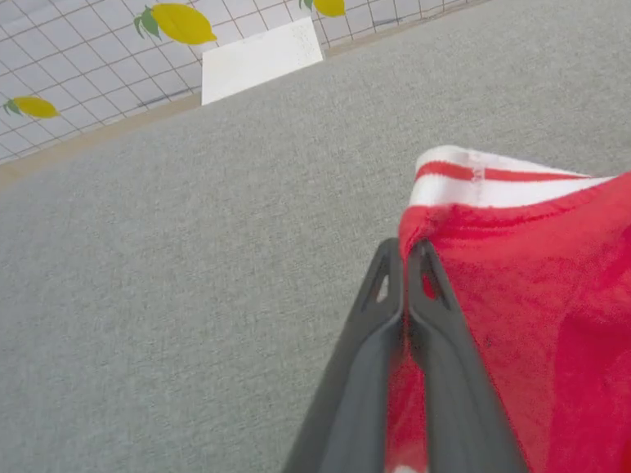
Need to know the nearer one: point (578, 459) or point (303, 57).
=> Point (578, 459)
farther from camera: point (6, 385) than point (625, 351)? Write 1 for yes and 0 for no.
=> 1
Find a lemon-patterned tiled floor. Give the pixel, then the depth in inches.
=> (75, 33), 28.4 inches
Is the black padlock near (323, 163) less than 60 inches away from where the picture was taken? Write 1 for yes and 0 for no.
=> Not found
